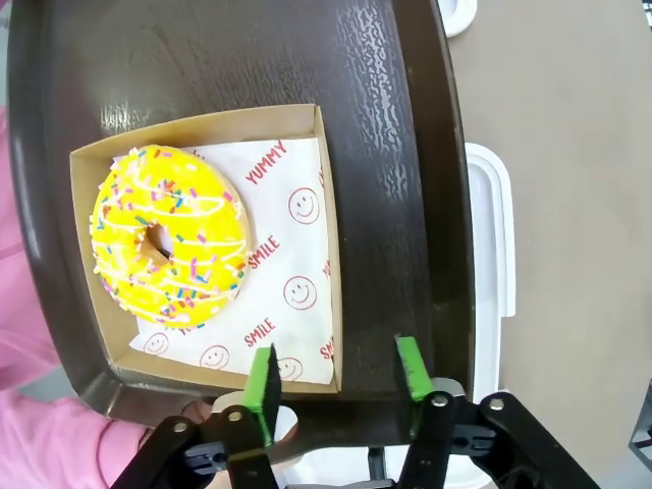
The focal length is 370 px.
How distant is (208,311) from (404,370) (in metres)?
0.096

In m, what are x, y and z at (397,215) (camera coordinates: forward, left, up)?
(0.165, -0.033, 0.016)

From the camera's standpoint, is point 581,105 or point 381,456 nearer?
point 381,456

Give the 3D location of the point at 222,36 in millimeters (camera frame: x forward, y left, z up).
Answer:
(159, 52, 107)

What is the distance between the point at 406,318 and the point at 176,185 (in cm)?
12.4

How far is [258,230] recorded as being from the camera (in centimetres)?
16.8

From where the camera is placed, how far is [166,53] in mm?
165

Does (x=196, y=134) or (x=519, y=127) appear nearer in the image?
(x=196, y=134)

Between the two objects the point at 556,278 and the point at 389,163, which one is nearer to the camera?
the point at 389,163

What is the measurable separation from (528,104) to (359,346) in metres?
0.304

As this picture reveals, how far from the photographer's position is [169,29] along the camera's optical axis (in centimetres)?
16.2

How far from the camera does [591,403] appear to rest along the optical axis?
381 millimetres

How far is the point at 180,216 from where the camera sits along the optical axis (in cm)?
15.3

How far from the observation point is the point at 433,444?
0.082 m

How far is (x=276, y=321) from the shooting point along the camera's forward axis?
17.7 cm

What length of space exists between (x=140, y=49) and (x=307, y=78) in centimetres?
10.2

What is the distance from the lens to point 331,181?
0.159 metres

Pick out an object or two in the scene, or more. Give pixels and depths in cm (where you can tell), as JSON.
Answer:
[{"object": "dark tray", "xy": [256, 52], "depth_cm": 15.8}, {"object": "open cardboard box", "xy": [205, 124], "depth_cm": 15.1}, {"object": "yellow donut", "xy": [168, 237]}]
